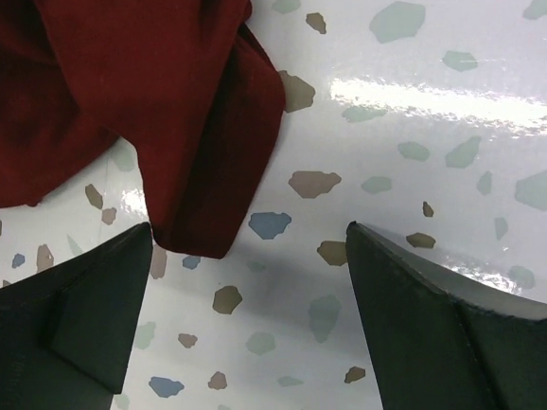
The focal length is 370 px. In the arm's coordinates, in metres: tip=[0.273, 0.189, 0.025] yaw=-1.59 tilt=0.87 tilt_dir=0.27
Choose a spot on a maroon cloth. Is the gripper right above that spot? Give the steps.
Maroon cloth: at (72, 52)
Where the gripper would land: (259, 227)
Gap right in the picture ≈ -0.057 m
Gap up in the picture ≈ 0.068 m
Picture right, in the arm's axes = (cos(yaw), sin(yaw)) = (cos(-1.59), sin(-1.59)) = (-0.019, -1.000)
Picture up, in the arm's axes = (-sin(yaw), cos(yaw)) = (1.000, -0.019)
Move = gap right · picture right + gap up · picture up = -0.057 · (-0.019, -1.000) + 0.068 · (1.000, -0.019) = (0.069, 0.056) m
Target = tip + move = (0.273, 0.189) + (0.069, 0.056) = (0.342, 0.245) m
Length of the move = √(0.069² + 0.056²) = 0.089 m
Lined up (within 0.02 m)? 0.089 ≥ 0.02, so no
